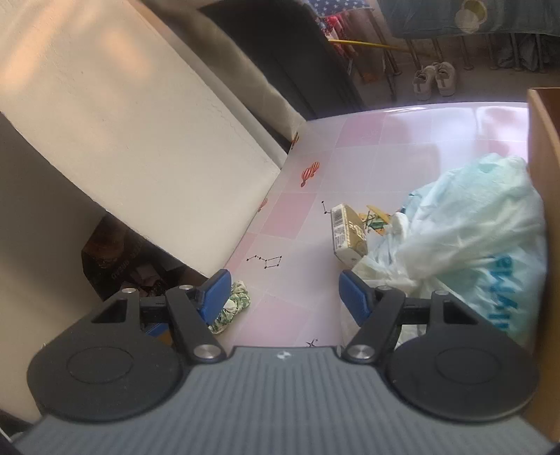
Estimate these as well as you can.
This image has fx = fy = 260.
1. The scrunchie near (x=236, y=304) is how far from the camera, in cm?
36.6 centimetres
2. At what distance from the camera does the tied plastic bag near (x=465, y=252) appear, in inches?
6.4 inches
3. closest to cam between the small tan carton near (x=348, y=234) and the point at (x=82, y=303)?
the small tan carton near (x=348, y=234)
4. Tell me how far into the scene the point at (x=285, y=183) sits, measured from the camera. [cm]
53.8 centimetres
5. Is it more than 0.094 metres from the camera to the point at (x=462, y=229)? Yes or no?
yes
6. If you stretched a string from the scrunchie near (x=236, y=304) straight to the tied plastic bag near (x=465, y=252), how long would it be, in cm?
30.9 centimetres
